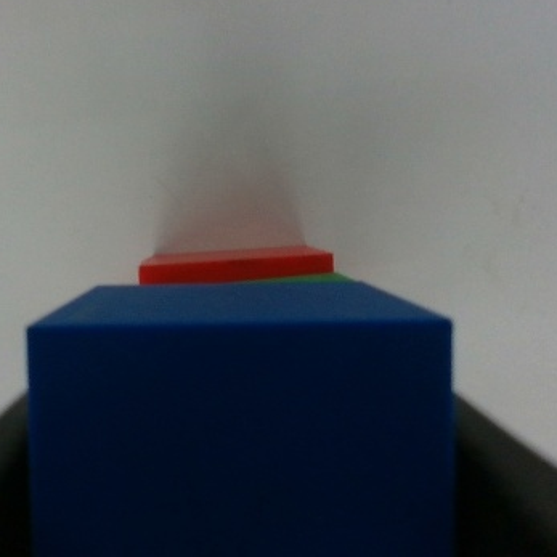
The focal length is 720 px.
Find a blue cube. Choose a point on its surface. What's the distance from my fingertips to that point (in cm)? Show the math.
Where the fingertips would meet: at (239, 467), depth ~ 11.9 cm
Blue cube: at (243, 402), depth ~ 11.0 cm
Ahead = object depth - fingertip depth = 11.0 - 11.9 = -0.9 cm
Right of the fingertips ~ 0.0 cm
Down from the fingertips ~ -1.2 cm
Total distance = sqrt(ahead**2 + right**2 + down**2) = sqrt((-0.9)**2 + 0.0**2 + (-1.2)**2) = 1.5 cm
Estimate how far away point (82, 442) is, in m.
0.11
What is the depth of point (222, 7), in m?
0.22
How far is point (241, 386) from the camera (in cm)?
11.1
